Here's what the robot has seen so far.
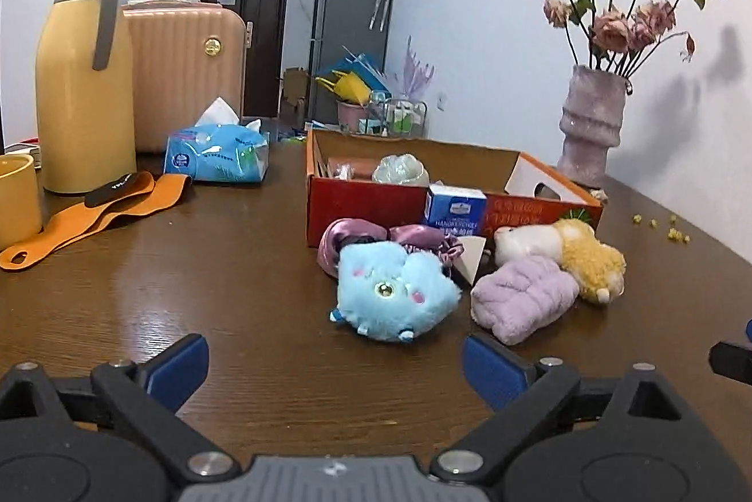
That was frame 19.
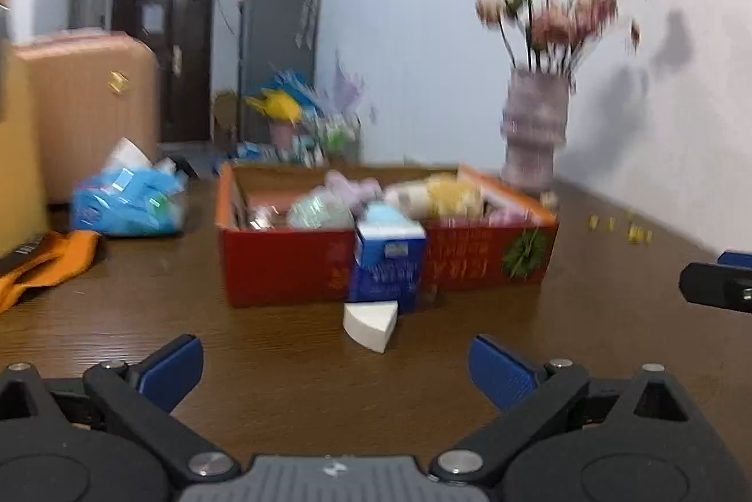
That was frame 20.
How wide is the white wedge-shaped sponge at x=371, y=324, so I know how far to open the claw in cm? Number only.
4.1
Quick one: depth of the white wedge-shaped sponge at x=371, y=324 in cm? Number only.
31.0
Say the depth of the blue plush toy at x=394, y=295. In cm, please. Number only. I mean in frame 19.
28.7
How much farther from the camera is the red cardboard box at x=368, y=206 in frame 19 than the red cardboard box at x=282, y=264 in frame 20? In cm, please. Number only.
5.2
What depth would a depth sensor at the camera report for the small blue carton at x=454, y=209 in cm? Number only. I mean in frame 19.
37.3
